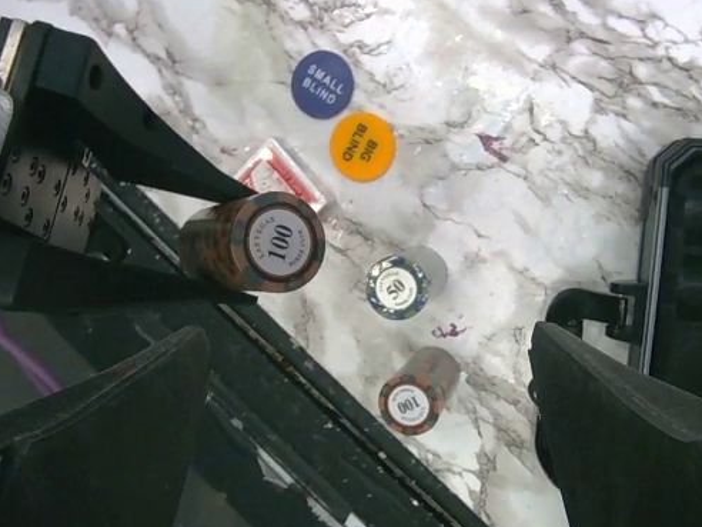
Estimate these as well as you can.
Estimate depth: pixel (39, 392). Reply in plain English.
As far as I can tell, pixel (39, 392) is 53.4 centimetres from the camera.
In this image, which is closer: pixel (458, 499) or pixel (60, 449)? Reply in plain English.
Measured from the camera, the closer of pixel (458, 499) and pixel (60, 449) is pixel (60, 449).
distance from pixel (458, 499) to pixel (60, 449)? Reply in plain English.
Measured point to point, pixel (458, 499) and pixel (60, 449) are 38.6 centimetres apart.
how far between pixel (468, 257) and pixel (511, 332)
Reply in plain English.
A straight line from pixel (468, 257) to pixel (511, 332) would be 6.0 centimetres long.
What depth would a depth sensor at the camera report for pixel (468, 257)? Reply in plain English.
Looking through the camera, pixel (468, 257) is about 39.1 centimetres away.
